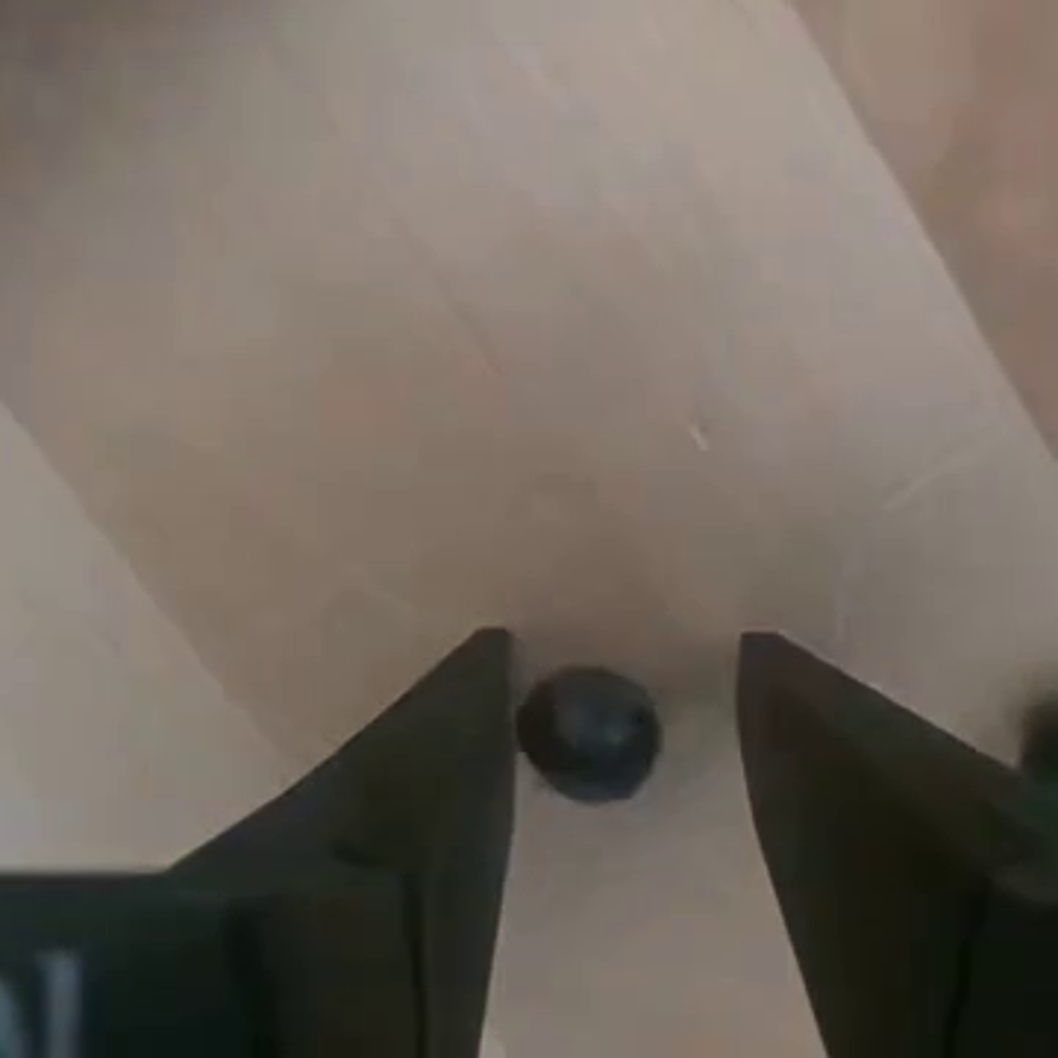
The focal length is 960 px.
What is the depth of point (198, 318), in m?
0.10
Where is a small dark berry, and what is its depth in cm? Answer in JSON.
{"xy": [583, 730], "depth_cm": 10.7}
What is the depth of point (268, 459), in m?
0.11
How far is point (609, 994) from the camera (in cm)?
11.8
